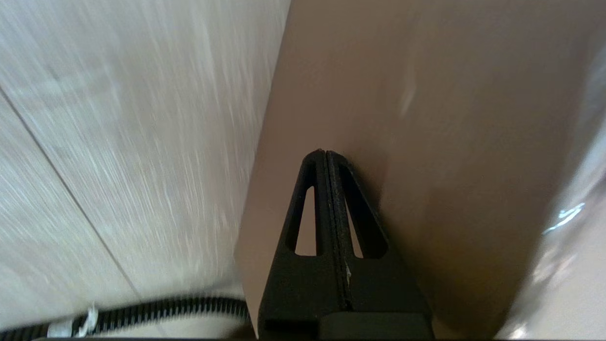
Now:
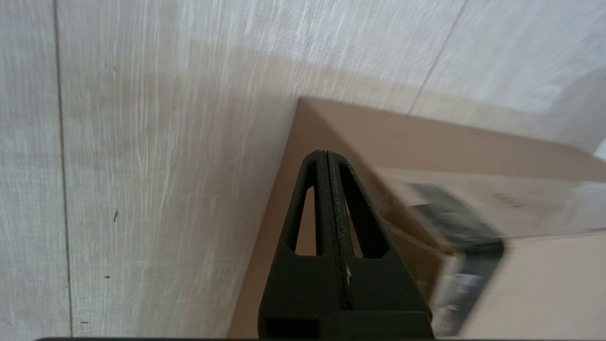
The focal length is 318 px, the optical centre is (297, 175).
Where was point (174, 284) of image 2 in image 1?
[158, 96]
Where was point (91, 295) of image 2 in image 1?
[45, 119]
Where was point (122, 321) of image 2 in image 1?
[109, 158]
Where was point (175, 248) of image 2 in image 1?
[136, 25]
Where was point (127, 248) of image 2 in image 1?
[54, 25]
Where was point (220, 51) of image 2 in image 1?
out of view
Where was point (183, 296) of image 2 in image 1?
[180, 117]
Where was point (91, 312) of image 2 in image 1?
[60, 146]
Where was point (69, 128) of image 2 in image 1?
out of view
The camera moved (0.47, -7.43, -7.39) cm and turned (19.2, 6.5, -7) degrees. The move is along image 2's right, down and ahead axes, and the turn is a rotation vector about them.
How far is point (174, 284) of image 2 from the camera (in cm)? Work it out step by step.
Same point in image 1: (158, 96)
Lens distortion: small
Without the rotation = (158, 96) rotated by (-19.2, -6.5, 7) degrees = (123, 184)
Disparity in y = 184 - 284 = -100 px
Pixels from centre = 184 - 175 = 9 px
Depth = (focal length * move down - pixels from centre * move ahead) / disparity = (318 * (-7.43) - 9 * (-7.39)) / (-100) = (-2362.74 - (-66.51)) / (-100) = -2296.23 / (-100) = 23.0 cm
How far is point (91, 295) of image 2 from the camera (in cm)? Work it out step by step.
Same point in image 1: (45, 119)
Lens distortion: small
Without the rotation = (45, 119) rotated by (-19.2, -6.5, 7) degrees = (-11, 191)
Disparity in y = 191 - 295 = -104 px
Pixels from centre = 191 - 175 = 16 px
Depth = (focal length * move down - pixels from centre * move ahead) / disparity = (318 * (-7.43) - 16 * (-7.39)) / (-104) = (-2362.74 - (-118.24)) / (-104) = -2244.5 / (-104) = 21.6 cm
